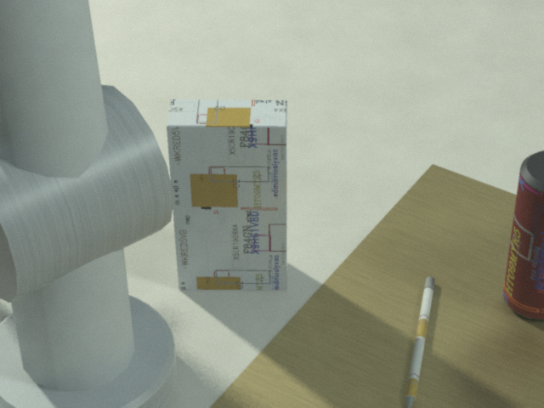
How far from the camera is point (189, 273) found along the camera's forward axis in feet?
3.472

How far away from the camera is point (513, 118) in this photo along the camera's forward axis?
4.101 feet

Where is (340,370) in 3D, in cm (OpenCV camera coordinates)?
(5.2, 12.6, 99.8)

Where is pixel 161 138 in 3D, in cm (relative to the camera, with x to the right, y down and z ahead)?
(-10.3, -6.1, 123.1)

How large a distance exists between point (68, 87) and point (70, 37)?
0.032 m

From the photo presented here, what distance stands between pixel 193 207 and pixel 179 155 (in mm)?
51

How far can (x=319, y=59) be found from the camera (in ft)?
4.371

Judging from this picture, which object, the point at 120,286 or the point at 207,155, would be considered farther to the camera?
the point at 207,155

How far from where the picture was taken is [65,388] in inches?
36.85

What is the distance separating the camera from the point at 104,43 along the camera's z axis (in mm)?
1360

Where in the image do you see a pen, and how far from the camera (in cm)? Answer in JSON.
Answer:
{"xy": [420, 342], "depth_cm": 101.0}

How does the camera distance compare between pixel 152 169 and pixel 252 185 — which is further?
pixel 252 185

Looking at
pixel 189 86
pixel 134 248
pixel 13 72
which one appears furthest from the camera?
pixel 189 86

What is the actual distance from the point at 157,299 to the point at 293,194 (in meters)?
0.174

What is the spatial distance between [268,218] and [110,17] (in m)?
0.466

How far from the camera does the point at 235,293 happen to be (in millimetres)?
1066

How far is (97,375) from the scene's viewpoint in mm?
934

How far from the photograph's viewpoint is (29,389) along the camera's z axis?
3.084ft
